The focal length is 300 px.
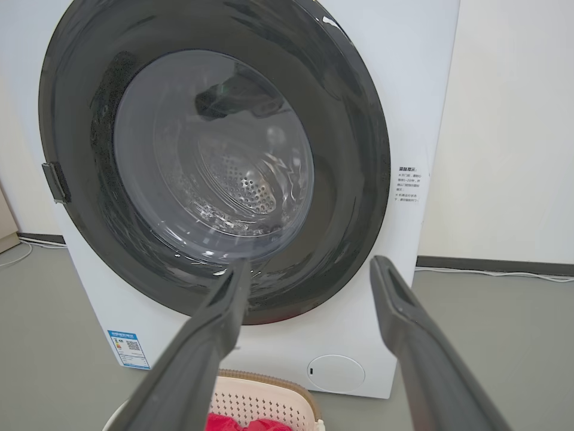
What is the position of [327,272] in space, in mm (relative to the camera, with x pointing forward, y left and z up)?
(411, -57, -80)

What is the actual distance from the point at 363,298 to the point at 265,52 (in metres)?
0.362

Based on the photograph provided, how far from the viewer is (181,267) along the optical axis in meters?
0.484

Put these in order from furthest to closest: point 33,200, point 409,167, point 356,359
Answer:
1. point 33,200
2. point 356,359
3. point 409,167

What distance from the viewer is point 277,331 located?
0.520 meters

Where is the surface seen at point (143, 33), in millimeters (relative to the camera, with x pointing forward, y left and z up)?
(361, 166, 210)

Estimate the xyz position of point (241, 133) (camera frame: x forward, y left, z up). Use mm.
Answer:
(412, 61, 110)

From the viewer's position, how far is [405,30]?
1.049 feet

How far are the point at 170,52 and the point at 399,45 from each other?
26.4 centimetres

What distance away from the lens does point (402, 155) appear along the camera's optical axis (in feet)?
1.189

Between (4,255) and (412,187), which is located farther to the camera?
(4,255)

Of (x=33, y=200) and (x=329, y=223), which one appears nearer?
(x=329, y=223)

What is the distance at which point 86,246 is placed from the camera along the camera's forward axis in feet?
1.670

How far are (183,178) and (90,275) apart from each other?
258mm

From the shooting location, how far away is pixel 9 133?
1067mm

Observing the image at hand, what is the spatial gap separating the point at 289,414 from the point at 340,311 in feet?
0.602

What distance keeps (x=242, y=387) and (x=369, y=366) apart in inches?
8.97

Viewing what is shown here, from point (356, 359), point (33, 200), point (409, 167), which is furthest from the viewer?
point (33, 200)

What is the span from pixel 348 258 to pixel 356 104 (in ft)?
0.627

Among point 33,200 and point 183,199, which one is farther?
point 33,200

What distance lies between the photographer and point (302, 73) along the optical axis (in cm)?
33.7

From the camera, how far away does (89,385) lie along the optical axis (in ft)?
2.057
